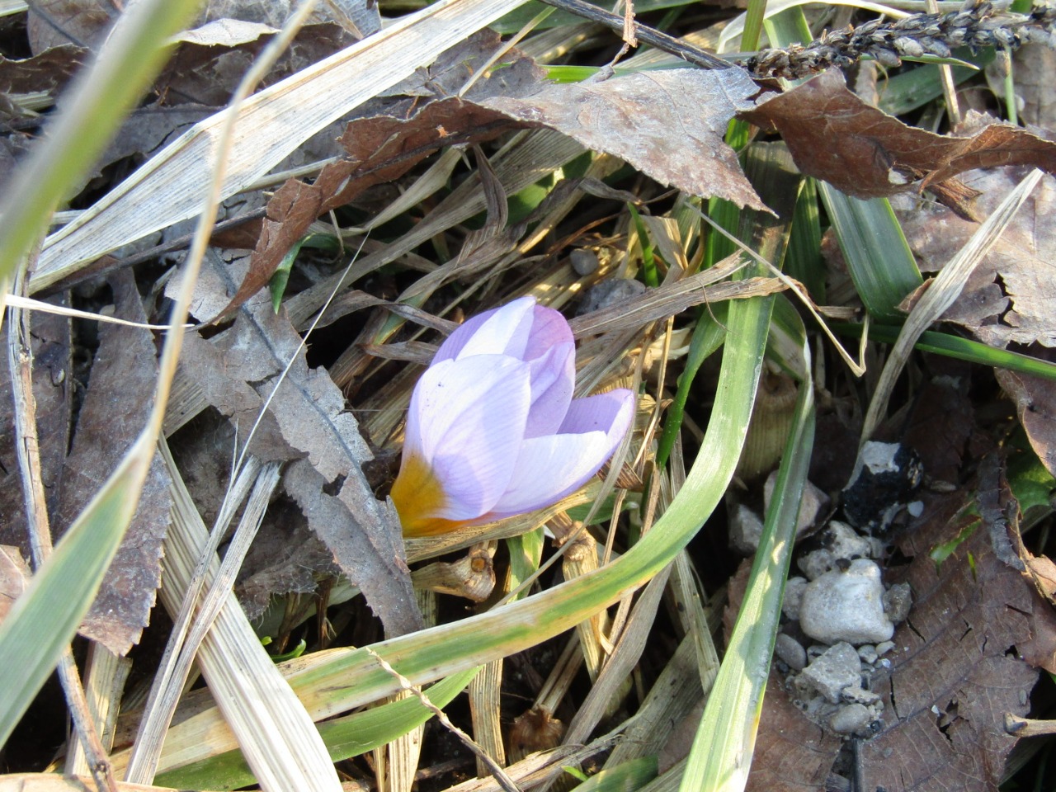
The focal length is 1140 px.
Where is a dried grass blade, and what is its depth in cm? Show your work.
Position in the image: (944, 297)
Opposite edges: (862, 438), (1033, 170)
Size in the image = sqrt((1033 - 862)^2 + (438 - 170)^2) = 318 px
Actual size ≈ 5.9 cm
Depth = focal length * actual size / size in the image = 1140 * 5.9 / 318 = 21.2 cm
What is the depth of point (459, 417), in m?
0.18
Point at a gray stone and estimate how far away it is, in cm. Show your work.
Position in the image: (846, 606)
Opposite edges: (799, 615), (882, 599)
Size in the image = sqrt((882 - 799)^2 + (615 - 599)^2) = 85 px
Actual size ≈ 1.5 cm
Depth = focal length * actual size / size in the image = 1140 * 1.5 / 85 = 20.1 cm
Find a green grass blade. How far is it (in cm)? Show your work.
Position in the image: (554, 602)
Opposite edges: (204, 754), (761, 365)
Size in the image = sqrt((761 - 204)^2 + (754 - 365)^2) = 679 px
Actual size ≈ 10.6 cm
Depth = focal length * actual size / size in the image = 1140 * 10.6 / 679 = 17.8 cm
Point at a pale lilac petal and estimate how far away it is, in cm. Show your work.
Position in the image: (470, 429)
Opposite edges: (457, 517), (481, 355)
Size in the image = sqrt((481 - 457)^2 + (517 - 355)^2) = 164 px
Actual size ≈ 2.6 cm
Depth = focal length * actual size / size in the image = 1140 * 2.6 / 164 = 18.1 cm
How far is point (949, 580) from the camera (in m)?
0.20
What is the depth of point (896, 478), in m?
0.21
